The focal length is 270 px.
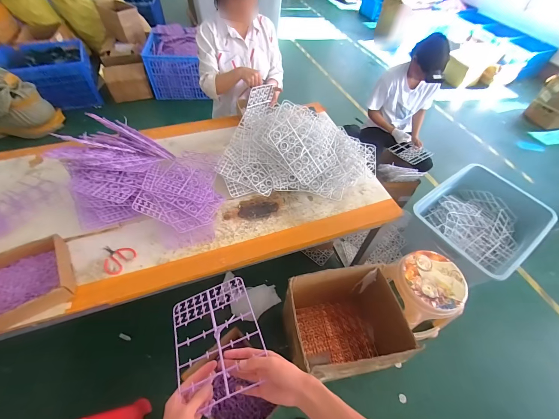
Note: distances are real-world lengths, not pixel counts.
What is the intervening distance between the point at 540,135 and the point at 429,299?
6.366 feet

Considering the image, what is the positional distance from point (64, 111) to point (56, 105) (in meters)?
0.058

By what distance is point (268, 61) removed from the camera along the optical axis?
4.322ft

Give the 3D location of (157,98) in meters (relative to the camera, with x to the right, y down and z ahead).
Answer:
(-1.026, -0.935, 2.254)

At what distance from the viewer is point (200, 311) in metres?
0.586

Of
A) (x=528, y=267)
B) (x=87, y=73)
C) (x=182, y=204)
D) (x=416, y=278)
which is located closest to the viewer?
(x=182, y=204)

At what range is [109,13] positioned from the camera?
215.1 centimetres

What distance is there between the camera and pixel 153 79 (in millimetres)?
2134

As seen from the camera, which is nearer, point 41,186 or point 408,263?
point 41,186

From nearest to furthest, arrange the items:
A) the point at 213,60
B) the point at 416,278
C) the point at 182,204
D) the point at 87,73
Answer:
1. the point at 182,204
2. the point at 416,278
3. the point at 213,60
4. the point at 87,73

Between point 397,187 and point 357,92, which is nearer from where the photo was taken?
point 397,187

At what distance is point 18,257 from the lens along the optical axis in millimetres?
785

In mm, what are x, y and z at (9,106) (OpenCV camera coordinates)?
(-1741, -667, 1720)

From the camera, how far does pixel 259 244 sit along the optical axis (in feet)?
2.902

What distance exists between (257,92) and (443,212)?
1.159 metres

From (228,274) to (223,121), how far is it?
2.609 ft

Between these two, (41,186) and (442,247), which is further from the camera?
(442,247)

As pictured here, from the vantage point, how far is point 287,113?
902mm

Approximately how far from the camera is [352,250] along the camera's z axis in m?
1.470

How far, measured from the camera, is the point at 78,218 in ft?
2.870

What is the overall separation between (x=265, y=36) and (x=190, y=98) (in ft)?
4.204

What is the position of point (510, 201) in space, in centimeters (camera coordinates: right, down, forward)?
(119.9, -4.3, 138.6)

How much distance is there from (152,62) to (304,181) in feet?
6.056
